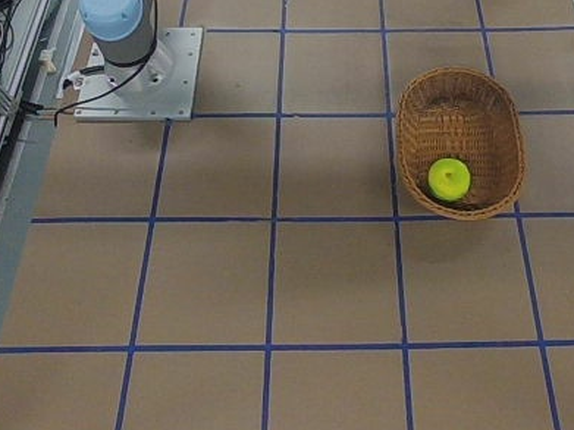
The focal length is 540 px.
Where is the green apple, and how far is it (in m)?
(449, 179), 1.010 m
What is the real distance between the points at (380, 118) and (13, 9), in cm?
178.6
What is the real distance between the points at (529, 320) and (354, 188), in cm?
40.0
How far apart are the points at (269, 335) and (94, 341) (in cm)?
30.7
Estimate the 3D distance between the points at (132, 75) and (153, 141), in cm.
14.6
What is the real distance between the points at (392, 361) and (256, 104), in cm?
59.5
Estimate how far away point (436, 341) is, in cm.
95.1
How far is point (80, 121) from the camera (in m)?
1.18
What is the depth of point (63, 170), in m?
1.12
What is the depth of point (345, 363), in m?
0.93
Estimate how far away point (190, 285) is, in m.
1.00
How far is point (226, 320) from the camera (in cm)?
97.0
